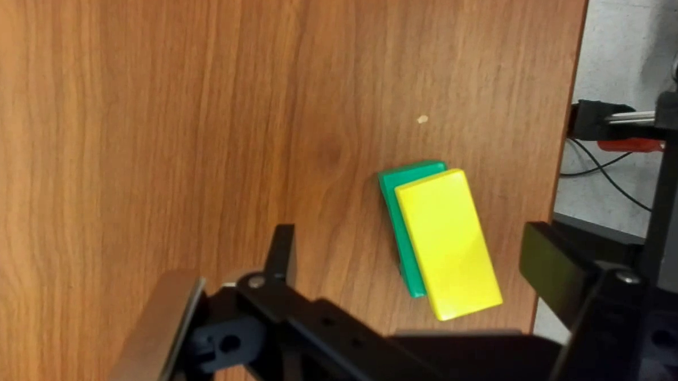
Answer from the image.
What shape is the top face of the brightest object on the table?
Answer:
A rectangle
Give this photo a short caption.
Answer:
Gripper over two stacked blocks
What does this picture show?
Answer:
A yellow block rests on top of a green one on a wooden table, with a black robotic gripper reaching in from the bottom of the view.
Tell me the distance between the camera and the green block seen at (402, 230). In cm, please.
Answer:
19.2 centimetres
